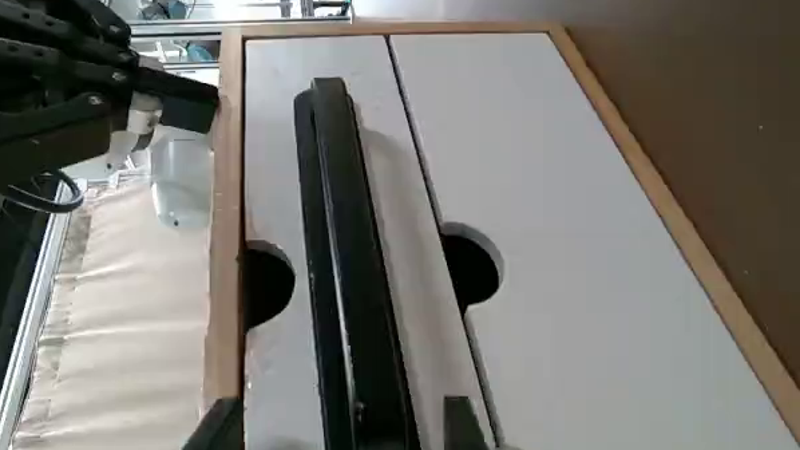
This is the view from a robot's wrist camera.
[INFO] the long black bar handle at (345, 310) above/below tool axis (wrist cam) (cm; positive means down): -3.1
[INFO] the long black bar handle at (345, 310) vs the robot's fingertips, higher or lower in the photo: higher
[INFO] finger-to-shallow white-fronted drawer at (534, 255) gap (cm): 10.3
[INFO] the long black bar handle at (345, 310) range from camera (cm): 15.5
